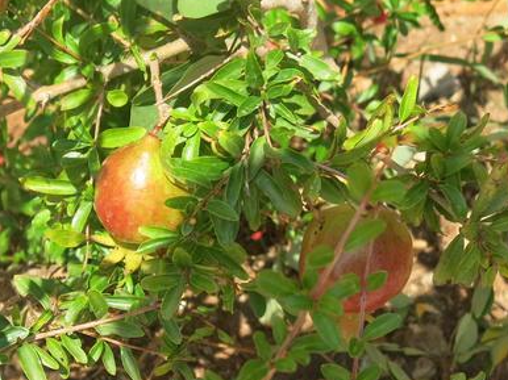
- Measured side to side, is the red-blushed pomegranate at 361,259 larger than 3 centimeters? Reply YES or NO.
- YES.
